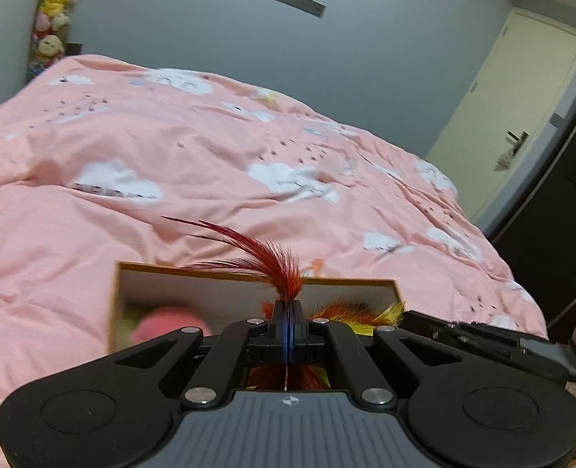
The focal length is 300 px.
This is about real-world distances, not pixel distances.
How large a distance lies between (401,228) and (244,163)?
43.1cm

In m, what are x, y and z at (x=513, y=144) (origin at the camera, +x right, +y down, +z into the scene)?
(1.678, -0.671, 1.702)

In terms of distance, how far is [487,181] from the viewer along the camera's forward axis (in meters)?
1.925

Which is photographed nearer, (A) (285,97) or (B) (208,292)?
(B) (208,292)

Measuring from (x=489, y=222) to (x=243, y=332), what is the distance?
7.809 feet

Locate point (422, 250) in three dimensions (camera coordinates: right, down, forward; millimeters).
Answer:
(304, 36, 637)

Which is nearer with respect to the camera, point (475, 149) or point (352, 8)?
point (352, 8)

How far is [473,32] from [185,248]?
2.729m

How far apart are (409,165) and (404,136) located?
1.478 metres

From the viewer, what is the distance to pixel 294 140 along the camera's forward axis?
2.462ft

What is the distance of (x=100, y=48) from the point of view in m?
1.399

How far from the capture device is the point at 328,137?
0.952 metres

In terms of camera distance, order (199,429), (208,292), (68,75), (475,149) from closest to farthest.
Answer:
(199,429) → (208,292) → (68,75) → (475,149)

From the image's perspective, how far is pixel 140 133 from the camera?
443 millimetres

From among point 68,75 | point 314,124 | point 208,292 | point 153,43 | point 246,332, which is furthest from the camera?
point 153,43

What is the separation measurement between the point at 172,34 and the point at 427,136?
7.292 ft

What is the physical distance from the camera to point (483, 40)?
1.765 meters

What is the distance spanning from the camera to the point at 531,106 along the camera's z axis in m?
1.532

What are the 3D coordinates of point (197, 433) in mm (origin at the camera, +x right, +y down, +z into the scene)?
(-18, 39, 47)

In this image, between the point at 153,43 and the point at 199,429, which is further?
the point at 153,43

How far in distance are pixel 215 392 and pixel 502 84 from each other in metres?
2.763

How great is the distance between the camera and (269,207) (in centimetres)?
52.2

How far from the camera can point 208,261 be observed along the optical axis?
0.418m
